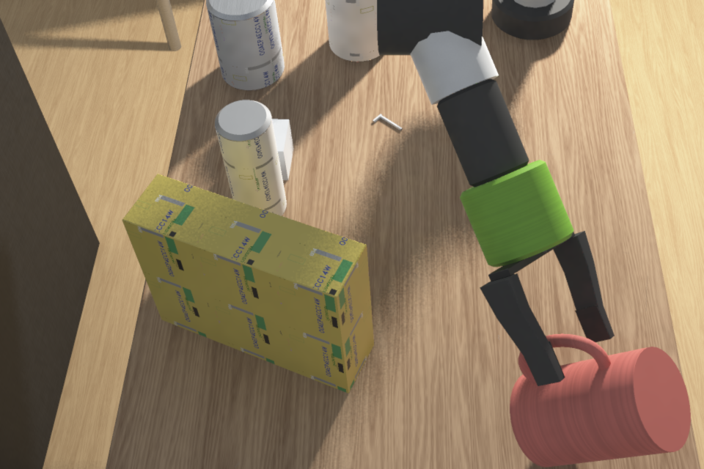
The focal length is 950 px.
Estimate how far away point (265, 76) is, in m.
1.082
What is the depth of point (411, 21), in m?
0.713
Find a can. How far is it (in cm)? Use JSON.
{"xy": [247, 42], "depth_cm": 103.7}
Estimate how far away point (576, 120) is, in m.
1.041
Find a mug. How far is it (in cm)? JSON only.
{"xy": [601, 407], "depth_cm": 70.6}
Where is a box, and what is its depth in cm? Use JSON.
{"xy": [255, 280], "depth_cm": 76.7}
